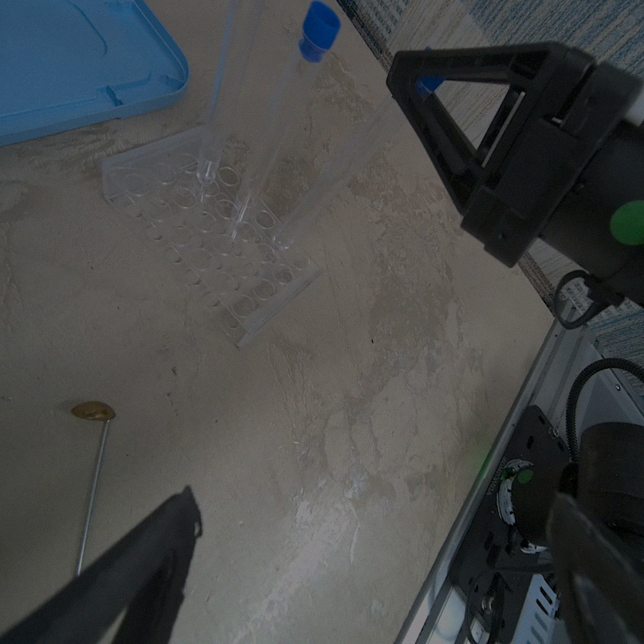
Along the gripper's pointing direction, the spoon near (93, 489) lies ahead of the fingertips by 7.1 centimetres.
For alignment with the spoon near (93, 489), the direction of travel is left.
